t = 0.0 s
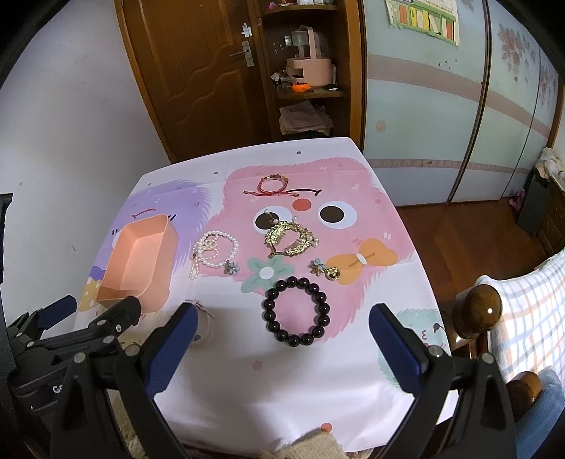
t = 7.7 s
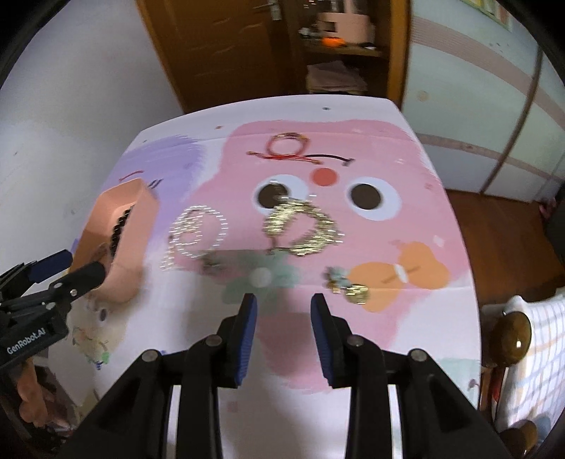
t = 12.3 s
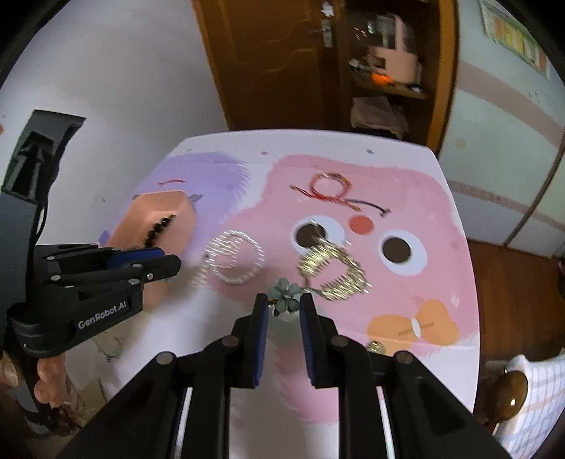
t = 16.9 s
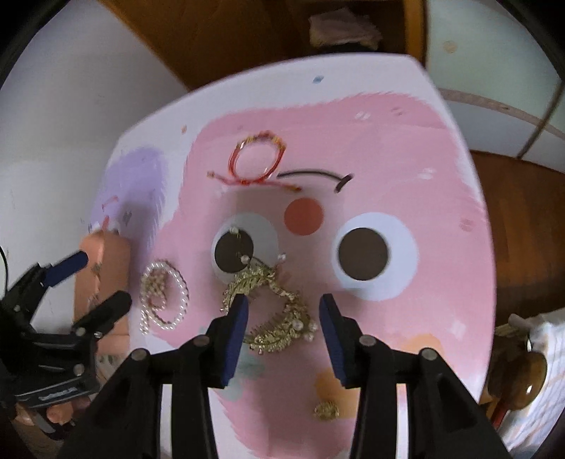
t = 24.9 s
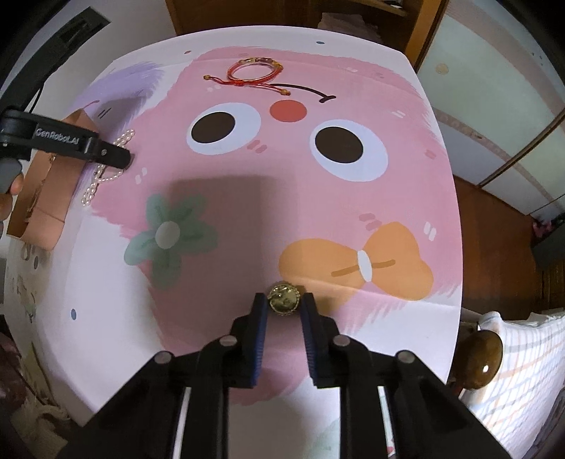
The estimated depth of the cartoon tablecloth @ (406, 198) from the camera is 15 centimeters.
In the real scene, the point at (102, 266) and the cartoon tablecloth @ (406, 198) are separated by 26 centimeters, point to point.
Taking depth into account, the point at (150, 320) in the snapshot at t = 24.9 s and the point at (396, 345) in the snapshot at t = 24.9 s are 17 centimeters apart.
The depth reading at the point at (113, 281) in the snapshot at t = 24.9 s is 13 centimeters.
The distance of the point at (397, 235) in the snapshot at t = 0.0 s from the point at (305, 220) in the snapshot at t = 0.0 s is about 16 centimeters.
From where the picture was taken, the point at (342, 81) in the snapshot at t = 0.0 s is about 72 centimeters away.
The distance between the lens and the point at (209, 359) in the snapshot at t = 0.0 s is 23 centimeters.
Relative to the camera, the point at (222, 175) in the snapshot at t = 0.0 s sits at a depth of 49 centimeters.
